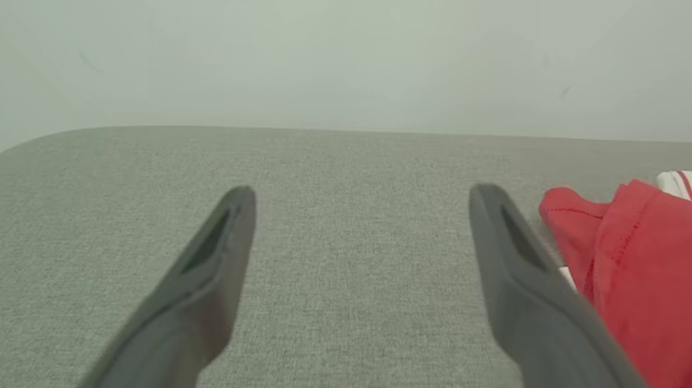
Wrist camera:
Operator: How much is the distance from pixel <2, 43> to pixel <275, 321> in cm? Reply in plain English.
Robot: Close to 54.0 centimetres.
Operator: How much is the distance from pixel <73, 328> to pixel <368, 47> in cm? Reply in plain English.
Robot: Close to 43.4 centimetres.
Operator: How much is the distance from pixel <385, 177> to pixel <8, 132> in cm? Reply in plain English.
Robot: Close to 51.6 centimetres.
